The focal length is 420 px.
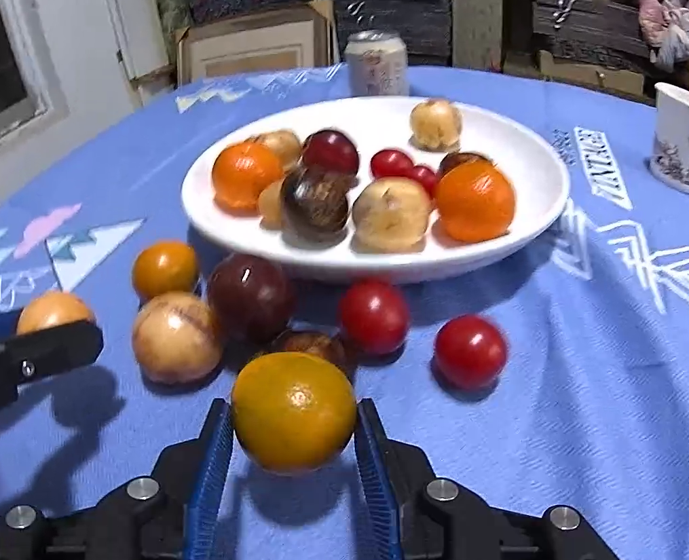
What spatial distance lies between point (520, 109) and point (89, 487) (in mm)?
510

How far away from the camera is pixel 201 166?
28.7 centimetres

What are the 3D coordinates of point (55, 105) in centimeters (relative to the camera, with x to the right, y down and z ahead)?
(-98.0, -63.5, 110.8)

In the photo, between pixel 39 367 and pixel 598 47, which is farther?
pixel 598 47

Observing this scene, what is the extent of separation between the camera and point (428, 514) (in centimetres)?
7.1

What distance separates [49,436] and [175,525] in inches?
5.90

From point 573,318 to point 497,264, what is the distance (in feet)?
0.18

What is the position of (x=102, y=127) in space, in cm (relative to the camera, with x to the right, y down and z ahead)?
(-86.0, -57.4, 126.9)

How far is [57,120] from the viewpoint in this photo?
111.1 cm

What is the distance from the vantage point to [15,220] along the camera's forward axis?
13.65 inches

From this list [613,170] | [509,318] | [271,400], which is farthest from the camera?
[613,170]

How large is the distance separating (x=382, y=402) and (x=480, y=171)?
0.13 m

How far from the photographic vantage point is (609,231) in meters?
0.24

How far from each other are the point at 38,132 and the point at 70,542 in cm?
147.3

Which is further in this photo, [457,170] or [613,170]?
[613,170]

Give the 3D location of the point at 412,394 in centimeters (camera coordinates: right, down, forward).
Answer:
(2.9, 4.7, 16.8)

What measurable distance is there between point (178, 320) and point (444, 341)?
110 millimetres

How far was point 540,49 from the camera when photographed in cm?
106.5

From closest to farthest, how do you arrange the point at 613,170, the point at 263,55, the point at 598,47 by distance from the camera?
the point at 613,170, the point at 598,47, the point at 263,55

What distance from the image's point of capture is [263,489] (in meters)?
0.14

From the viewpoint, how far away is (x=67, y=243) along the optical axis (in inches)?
11.80

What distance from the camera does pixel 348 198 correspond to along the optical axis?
23.5 cm
